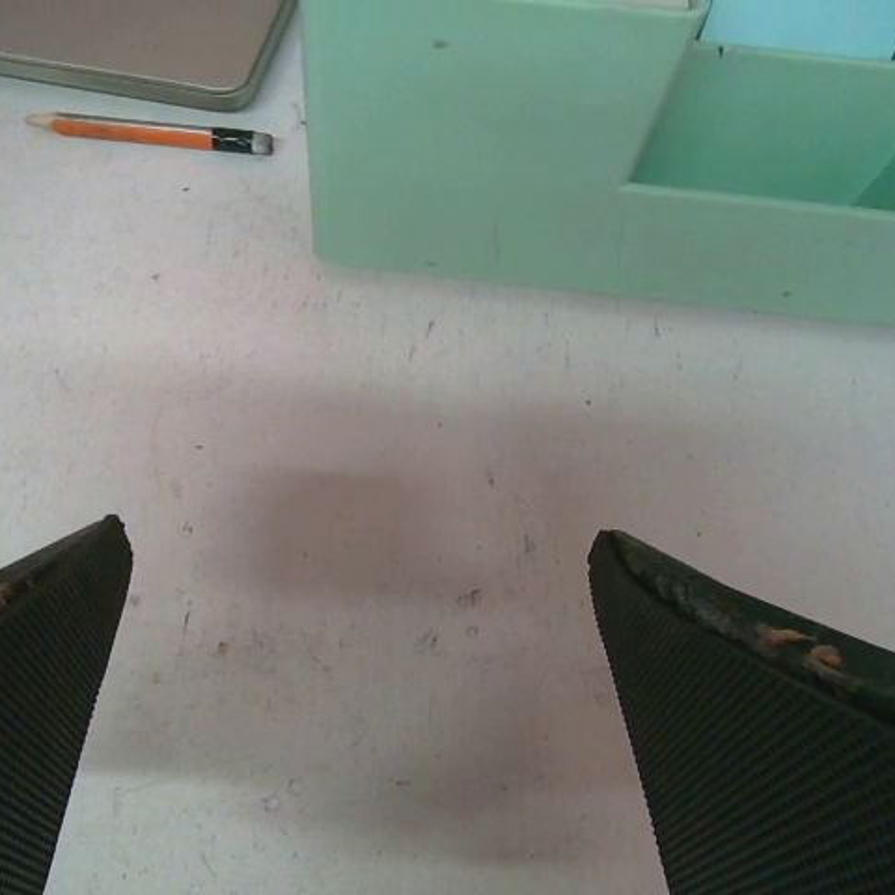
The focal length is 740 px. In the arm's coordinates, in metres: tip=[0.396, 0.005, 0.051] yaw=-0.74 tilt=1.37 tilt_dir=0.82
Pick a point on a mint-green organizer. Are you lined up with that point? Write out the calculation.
Mint-green organizer: pixel (569, 144)
Spot straight below the gripper: (354, 603)
Gap right in the picture ≈ 0.049 m
Gap up in the picture ≈ 0.098 m
Picture right, in the arm's axes = (cos(yaw), sin(yaw)) = (cos(-0.74), sin(-0.74)) = (0.738, -0.674)
Picture up, in the arm's axes = (-sin(yaw), cos(yaw)) = (0.674, 0.738)
Move = gap right · picture right + gap up · picture up = 0.049 · (0.738, -0.674) + 0.098 · (0.674, 0.738) = (0.102, 0.039) m
Target = tip + move = (0.396, 0.005) + (0.102, 0.039) = (0.498, 0.044) m
Length of the move = √(0.102² + 0.039²) = 0.109 m
Lined up (within 0.02 m)? 0.109 ≥ 0.02, so no
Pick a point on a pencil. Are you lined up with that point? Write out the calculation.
Pencil: pixel (73, 125)
Spot straight below the gripper: (354, 603)
Gap right in the picture ≈ -0.100 m
Gap up in the picture ≈ 0.161 m
Picture right, in the arm's axes = (cos(yaw), sin(yaw)) = (cos(-0.74), sin(-0.74)) = (0.738, -0.674)
Picture up, in the arm's axes = (-sin(yaw), cos(yaw)) = (0.674, 0.738)
Move = gap right · picture right + gap up · picture up = -0.100 · (0.738, -0.674) + 0.161 · (0.674, 0.738) = (0.035, 0.186) m
Target = tip + move = (0.396, 0.005) + (0.035, 0.186) = (0.431, 0.191) m
Length of the move = √(0.035² + 0.186²) = 0.189 m
Lined up (within 0.02 m)? 0.189 ≥ 0.02, so no
